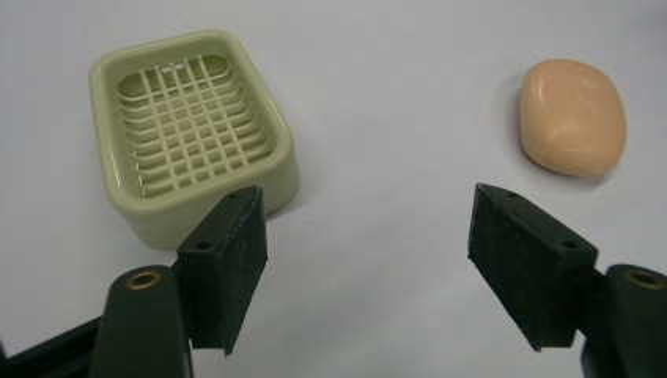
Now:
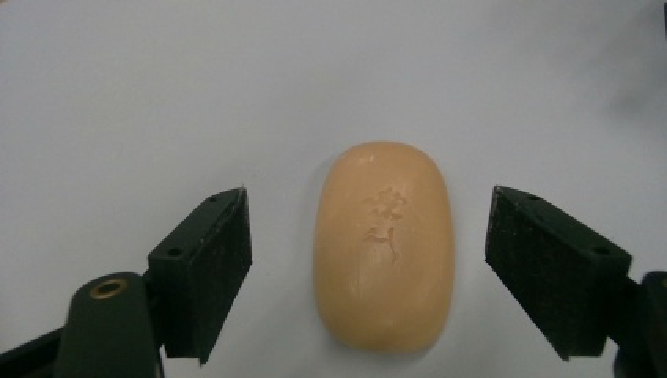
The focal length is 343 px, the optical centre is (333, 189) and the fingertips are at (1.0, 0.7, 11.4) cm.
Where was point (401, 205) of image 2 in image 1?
[590, 93]
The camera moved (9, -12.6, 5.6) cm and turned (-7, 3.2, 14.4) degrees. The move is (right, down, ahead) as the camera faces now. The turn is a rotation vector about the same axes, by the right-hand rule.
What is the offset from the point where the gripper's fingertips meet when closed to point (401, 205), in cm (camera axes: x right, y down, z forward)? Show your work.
Match in image 1: (590, 93)
Lens distortion: small
Corrected for the turn = (590, 93) rotated by (7, -3.2, -14.4) degrees = (537, -10)
Disparity in y = -10 - 205 = -215 px
Pixels from centre = -10 - 189 = -199 px
Depth = (focal length × move down - pixels from centre × move ahead) / disparity = (343 × (-12.6) - (-199) × 5.6) / (-215) = (-4321.8 - (-1114.4)) / (-215) = -3207.4 / (-215) = 14.9 cm
Right of the camera = (x - centre x) × depth / focal length = (401 - 333) × 14.9 / 343 = 3.0 cm
Down from the camera = (y - centre y) × depth / focal length = (205 - 189) × 14.9 / 343 = 0.7 cm
Offset = (right, down, depth) - fingertips = (3.0, 0.7, 14.9) - (1.0, 0.7, 11.4) = (2.0, 0.0, 3.5) cm
If I closed now, would that point be between the fingertips? no
